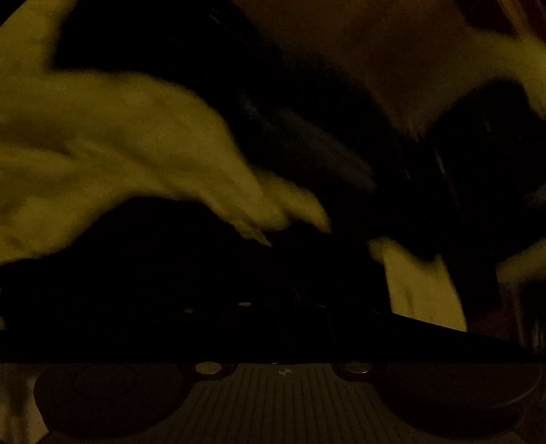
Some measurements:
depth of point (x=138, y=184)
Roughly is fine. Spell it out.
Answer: Thirty-one centimetres
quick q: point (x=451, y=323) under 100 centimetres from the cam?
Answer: Yes
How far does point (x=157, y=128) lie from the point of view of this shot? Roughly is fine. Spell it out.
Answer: Thirty-four centimetres
